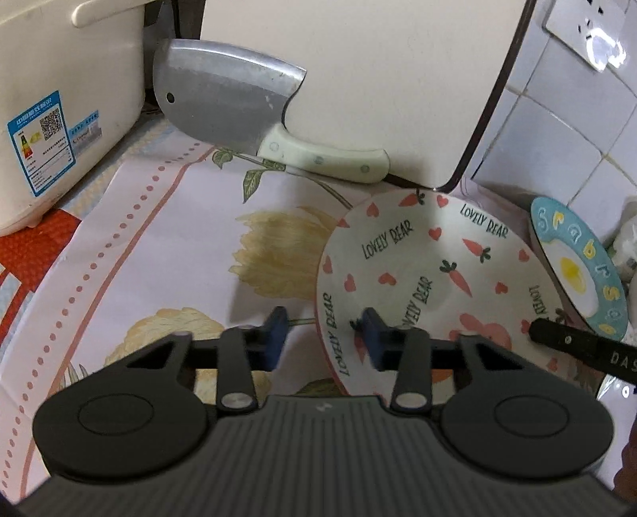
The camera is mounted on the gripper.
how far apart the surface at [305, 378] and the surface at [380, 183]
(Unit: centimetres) roughly 18.4 centimetres
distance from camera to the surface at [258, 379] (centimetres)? roughly 15.7 centimetres
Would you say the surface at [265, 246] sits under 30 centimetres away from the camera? yep
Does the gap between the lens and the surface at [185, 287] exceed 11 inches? nope
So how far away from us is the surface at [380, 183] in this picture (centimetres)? roughly 26.9 centimetres
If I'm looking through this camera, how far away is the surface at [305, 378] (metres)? roughly 0.163 metres
